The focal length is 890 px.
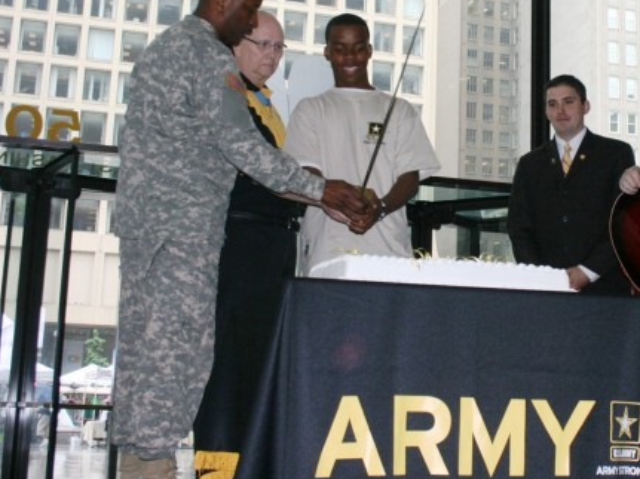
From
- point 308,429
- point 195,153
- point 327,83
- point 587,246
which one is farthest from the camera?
point 327,83

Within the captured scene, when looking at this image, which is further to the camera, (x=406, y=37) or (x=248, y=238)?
(x=406, y=37)

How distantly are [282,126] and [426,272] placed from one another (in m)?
1.19

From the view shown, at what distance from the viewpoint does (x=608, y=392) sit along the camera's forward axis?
171 centimetres

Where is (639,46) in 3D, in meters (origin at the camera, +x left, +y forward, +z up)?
(-1.96, 5.35, 1.19)

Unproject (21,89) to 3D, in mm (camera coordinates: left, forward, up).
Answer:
(10766, 32606, 5420)

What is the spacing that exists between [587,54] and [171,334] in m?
4.49

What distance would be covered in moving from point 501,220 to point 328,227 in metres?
2.66

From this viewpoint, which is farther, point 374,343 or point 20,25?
point 20,25

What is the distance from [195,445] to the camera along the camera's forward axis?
239cm

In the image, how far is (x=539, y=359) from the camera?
5.51ft

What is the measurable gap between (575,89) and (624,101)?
2894mm

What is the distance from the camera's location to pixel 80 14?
3303 centimetres

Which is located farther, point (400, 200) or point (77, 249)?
point (77, 249)

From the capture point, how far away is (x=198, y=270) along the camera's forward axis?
7.04 feet

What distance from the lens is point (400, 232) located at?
8.48 feet

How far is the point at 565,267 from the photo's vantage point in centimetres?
304

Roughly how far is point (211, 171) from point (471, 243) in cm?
302

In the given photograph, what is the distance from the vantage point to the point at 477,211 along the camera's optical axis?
492cm

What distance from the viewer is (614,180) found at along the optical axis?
3.12 meters

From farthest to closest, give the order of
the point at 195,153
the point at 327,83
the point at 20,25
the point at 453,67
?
the point at 20,25 > the point at 453,67 > the point at 327,83 > the point at 195,153

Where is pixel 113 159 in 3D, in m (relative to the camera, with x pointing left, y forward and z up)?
(1.03, 4.49, 0.40)

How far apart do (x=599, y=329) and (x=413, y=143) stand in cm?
108
